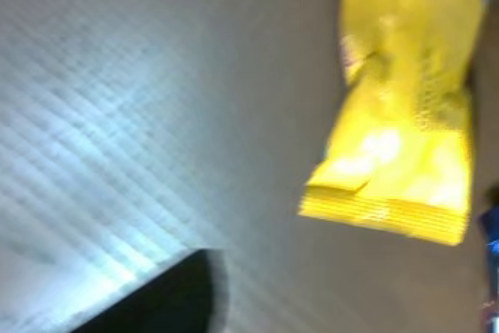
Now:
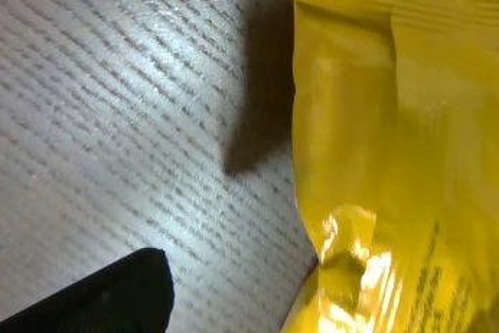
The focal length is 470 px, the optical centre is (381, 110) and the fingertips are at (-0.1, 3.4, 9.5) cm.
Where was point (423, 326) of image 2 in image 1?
[422, 85]
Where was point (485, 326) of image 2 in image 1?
[458, 96]
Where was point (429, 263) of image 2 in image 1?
[422, 44]
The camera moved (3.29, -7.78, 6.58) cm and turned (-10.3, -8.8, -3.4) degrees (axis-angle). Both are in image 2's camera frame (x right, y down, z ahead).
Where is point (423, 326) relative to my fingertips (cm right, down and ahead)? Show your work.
In image 1: (422, 85)
Lens distortion: small
Without the rotation = (422, 85) rotated by (10.3, 8.8, 3.4) degrees = (503, 1)
Shift in y = 1 − 326 = -325 px
Pixels from centre = 1 − 110 = -109 px
Depth = (focal length × move down − pixels from centre × move ahead) / shift = (470 × (-7.78) − (-109) × 6.58) / (-325) = (-3656.6 − (-717.22)) / (-325) = -2939.38 / (-325) = 9.0 cm
Right of the camera = (x − centre x) × depth / focal length = (423 − 381) × 9.0 / 470 = 0.8 cm
Down from the camera = (y − centre y) × depth / focal length = (326 − 110) × 9.0 / 470 = 4.1 cm
Offset = (right, down, depth) − fingertips = (0.8, 4.1, 9.0) − (-0.1, 3.4, 9.5) = (0.9, 0.7, -0.5) cm
Between the fingers? yes
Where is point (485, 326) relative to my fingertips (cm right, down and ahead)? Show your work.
In image 1: (458, 96)
Lens distortion: small
Without the rotation = (458, 96) rotated by (10.3, 8.8, 3.4) degrees = (541, 15)
Shift in y = 15 − 326 = -311 px
Pixels from centre = 15 − 110 = -95 px
Depth = (focal length × move down − pixels from centre × move ahead) / shift = (470 × (-7.78) − (-95) × 6.58) / (-311) = (-3656.6 − (-625.1)) / (-311) = -3031.5 / (-311) = 9.7 cm
Right of the camera = (x − centre x) × depth / focal length = (485 − 381) × 9.7 / 470 = 2.1 cm
Down from the camera = (y − centre y) × depth / focal length = (326 − 110) × 9.7 / 470 = 4.5 cm
Offset = (right, down, depth) − fingertips = (2.1, 4.5, 9.7) − (-0.1, 3.4, 9.5) = (2.2, 1.1, 0.2) cm
Between the fingers? maybe
